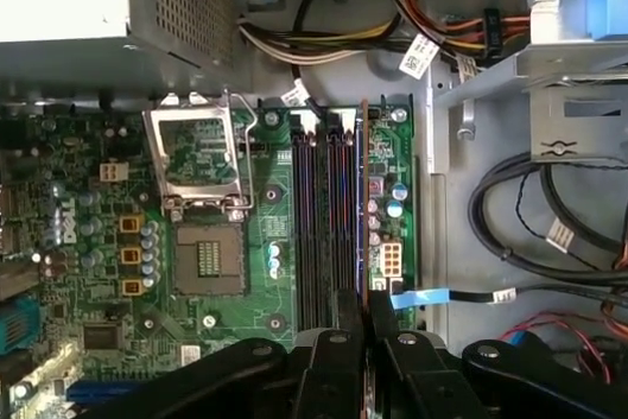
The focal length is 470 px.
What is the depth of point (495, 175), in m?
0.268
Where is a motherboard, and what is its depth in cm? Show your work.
Position in the image: (162, 270)
Edges: (37, 273), (414, 230)
Span in the image = √((414 − 37)² + (273 − 230)²) = 379 px
True span ≈ 22.5 cm
Depth = focal length × true span ÷ span in the image = 470 × 22.5 ÷ 379 = 27.9 cm
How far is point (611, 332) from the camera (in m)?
0.269
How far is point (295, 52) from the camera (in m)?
0.263
